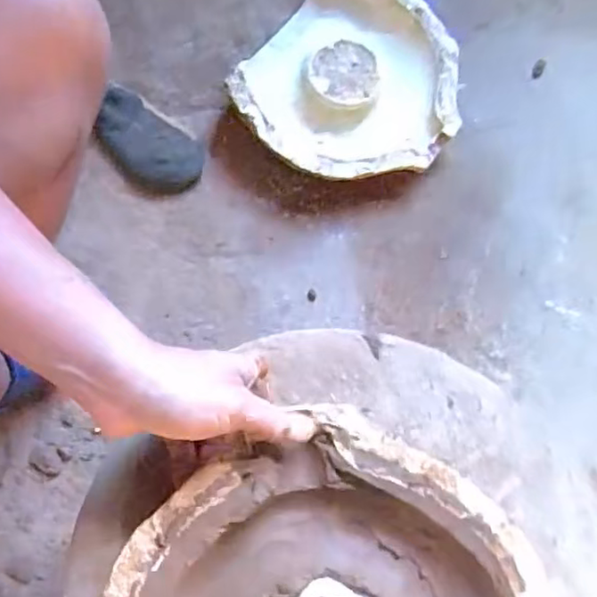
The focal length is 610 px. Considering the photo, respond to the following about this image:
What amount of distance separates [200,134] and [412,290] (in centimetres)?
33.6

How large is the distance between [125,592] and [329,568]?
134 millimetres

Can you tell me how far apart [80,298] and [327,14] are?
65.7cm

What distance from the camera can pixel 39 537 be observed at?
66.4cm

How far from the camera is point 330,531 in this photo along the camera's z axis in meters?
0.418

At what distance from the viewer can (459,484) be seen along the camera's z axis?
0.423 metres

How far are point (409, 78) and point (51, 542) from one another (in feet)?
2.389

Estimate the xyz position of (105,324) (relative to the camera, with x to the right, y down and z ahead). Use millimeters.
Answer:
(-110, 15, 326)

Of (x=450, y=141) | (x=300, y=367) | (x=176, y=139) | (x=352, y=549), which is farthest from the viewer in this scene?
(x=450, y=141)

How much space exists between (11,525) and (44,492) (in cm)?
5.7

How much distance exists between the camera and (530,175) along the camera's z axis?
906 mm

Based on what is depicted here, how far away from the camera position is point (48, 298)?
31.0 centimetres

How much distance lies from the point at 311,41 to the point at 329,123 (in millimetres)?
109

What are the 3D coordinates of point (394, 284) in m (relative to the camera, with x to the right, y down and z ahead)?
(0.111, -0.016, 0.831)

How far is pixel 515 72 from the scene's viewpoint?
934mm

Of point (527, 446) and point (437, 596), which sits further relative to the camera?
point (527, 446)

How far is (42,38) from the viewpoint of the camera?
346 millimetres

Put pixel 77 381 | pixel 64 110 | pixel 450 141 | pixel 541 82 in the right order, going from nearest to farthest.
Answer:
pixel 77 381
pixel 64 110
pixel 450 141
pixel 541 82

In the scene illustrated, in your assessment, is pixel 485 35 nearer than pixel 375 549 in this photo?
No

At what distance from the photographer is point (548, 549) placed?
0.501 m

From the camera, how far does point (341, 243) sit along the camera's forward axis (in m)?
0.818

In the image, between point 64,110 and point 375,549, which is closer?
point 64,110

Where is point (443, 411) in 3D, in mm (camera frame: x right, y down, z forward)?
(104, 89, 508)
